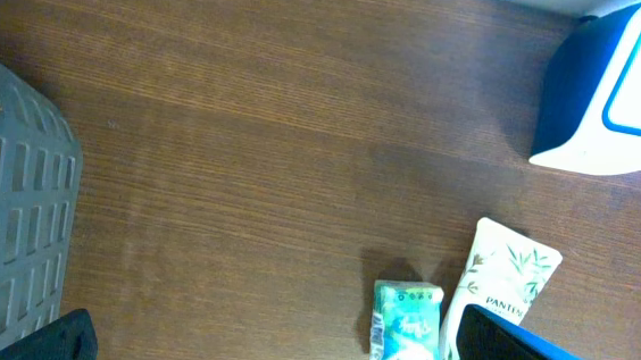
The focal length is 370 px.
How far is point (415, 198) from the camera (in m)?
0.333
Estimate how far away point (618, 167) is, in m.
0.315
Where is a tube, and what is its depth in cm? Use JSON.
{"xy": [497, 279], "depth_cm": 31.0}
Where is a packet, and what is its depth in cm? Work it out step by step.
Position in the image: (405, 325)
Endpoints: (372, 326), (439, 330)
Size in pixels = sqrt((439 - 372)**2 + (330 - 326)**2) = 67 px
Real size ~ 5.3 cm
Depth = focal length * real size / size in pixels = 370 * 5.3 / 67 = 29.3 cm
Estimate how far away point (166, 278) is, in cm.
31.3
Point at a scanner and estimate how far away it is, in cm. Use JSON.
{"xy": [600, 100], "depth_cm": 27.2}
